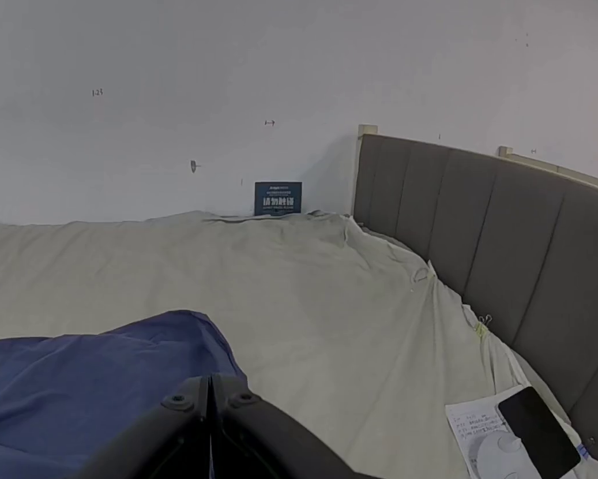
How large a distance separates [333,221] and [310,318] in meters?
0.574

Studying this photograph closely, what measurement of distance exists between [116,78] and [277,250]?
31.84 inches

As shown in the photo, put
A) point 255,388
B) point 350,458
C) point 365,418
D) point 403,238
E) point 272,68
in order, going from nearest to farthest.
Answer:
point 350,458, point 365,418, point 255,388, point 403,238, point 272,68

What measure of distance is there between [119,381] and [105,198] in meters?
0.900

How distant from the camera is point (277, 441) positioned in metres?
0.068

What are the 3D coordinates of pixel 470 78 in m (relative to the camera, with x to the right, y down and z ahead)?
(0.817, -0.699, 1.272)

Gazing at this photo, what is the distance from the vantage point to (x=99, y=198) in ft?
3.386

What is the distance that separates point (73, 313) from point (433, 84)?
1.466m

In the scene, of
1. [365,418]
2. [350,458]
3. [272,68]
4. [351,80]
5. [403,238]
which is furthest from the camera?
[351,80]

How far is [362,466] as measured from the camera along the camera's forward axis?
12.38 inches

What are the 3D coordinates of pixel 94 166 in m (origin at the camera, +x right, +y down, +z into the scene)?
(-0.717, -0.268, 0.991)

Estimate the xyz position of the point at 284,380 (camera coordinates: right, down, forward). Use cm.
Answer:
(-1.3, 19.3, 43.0)

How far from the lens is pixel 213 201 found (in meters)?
1.159

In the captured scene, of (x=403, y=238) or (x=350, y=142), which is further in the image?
(x=350, y=142)

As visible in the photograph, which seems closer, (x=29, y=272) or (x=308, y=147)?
(x=29, y=272)

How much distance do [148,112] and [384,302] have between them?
946 millimetres

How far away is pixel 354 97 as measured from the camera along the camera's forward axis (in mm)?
1170

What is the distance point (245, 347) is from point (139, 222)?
0.727 metres

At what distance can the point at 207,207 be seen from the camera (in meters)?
1.161

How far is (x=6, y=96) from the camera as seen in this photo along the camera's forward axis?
2.586ft

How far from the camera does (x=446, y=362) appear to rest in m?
0.473

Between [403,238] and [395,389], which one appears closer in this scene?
[395,389]

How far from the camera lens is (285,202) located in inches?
48.61
